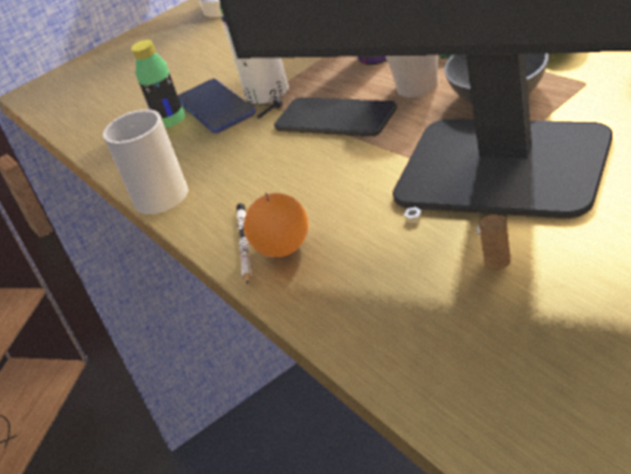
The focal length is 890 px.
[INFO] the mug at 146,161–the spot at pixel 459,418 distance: 20.0 inches
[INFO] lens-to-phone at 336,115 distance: 46.1 inches
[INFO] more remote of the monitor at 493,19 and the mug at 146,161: the mug
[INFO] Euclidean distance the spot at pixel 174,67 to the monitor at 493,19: 26.1 inches
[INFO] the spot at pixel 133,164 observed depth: 41.8 inches
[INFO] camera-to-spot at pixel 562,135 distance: 40.2 inches
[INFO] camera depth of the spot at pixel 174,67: 56.0 inches
